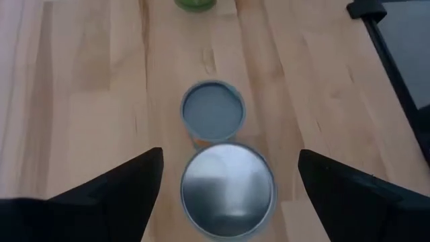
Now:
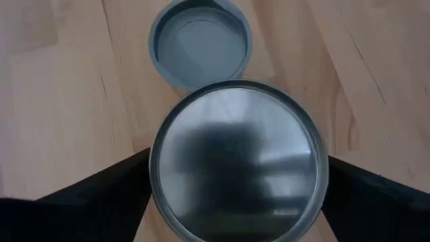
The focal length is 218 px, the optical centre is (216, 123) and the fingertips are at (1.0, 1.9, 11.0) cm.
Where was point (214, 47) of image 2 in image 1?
[221, 113]
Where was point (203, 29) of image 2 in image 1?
[215, 101]
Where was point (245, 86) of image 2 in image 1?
[239, 145]
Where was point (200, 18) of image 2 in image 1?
[214, 93]
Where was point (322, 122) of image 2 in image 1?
[288, 176]
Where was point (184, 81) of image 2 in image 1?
[198, 133]
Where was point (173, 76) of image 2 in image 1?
[192, 129]
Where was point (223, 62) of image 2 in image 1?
[225, 123]
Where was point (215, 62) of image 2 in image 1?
[220, 123]
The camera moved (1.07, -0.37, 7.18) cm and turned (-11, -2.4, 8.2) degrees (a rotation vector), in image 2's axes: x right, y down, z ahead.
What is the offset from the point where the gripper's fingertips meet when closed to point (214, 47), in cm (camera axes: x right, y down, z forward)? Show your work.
Match in image 1: (221, 113)
Lens distortion: small
With the camera's turn undone = (221, 113) rotated by (11, 2.4, -8.2) degrees = (226, 69)
Disparity in y = 69 - 47 = 22 px
Pixels from centre = 69 - 123 = -54 px
Depth = (focal length × move down - pixels from centre × move ahead) / disparity = (218 × (-0.37) - (-54) × 7.18) / 22 = (-80.66 - (-387.72)) / 22 = 307.06 / 22 = 14.0 cm
Right of the camera = (x - centre x) × depth / focal length = (214 - 216) × 14.0 / 218 = -0.1 cm
Down from the camera = (y - centre y) × depth / focal length = (47 - 123) × 14.0 / 218 = -4.9 cm
Offset = (right, down, depth) - fingertips = (-0.1, -4.9, 14.0) - (1.0, 1.9, 11.0) = (-1.1, -6.8, 3.0) cm
Is that point where the fingertips would close? no
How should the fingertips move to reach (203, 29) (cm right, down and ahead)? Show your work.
Match in image 1: (215, 101)
Lens distortion: small
With the camera's turn undone = (215, 101) rotated by (11, 2.4, -8.2) degrees = (218, 57)
Disparity in y = 57 - 29 = 28 px
Pixels from centre = 57 - 123 = -66 px
Depth = (focal length × move down - pixels from centre × move ahead) / disparity = (218 × (-0.37) - (-66) × 7.18) / 28 = (-80.66 - (-473.88)) / 28 = 393.22 / 28 = 14.0 cm
Right of the camera = (x - centre x) × depth / focal length = (203 - 216) × 14.0 / 218 = -0.8 cm
Down from the camera = (y - centre y) × depth / focal length = (29 - 123) × 14.0 / 218 = -6.0 cm
Offset = (right, down, depth) - fingertips = (-0.8, -6.0, 14.0) - (1.0, 1.9, 11.0) = (-1.8, -7.9, 3.0) cm
Is that point where the fingertips would close? no
